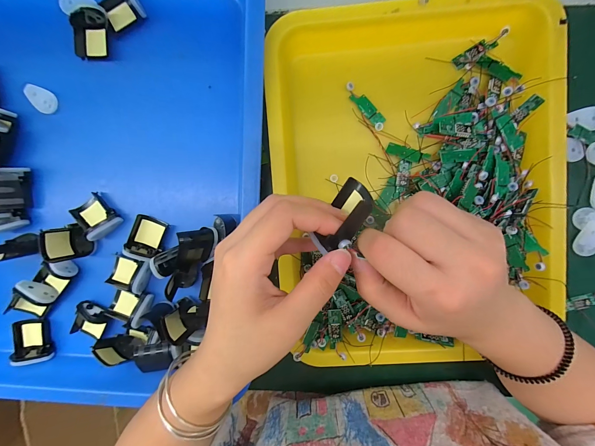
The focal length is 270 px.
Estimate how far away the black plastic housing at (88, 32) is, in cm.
26.3
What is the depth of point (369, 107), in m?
0.262
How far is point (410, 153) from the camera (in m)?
0.262
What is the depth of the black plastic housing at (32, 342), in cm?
28.3
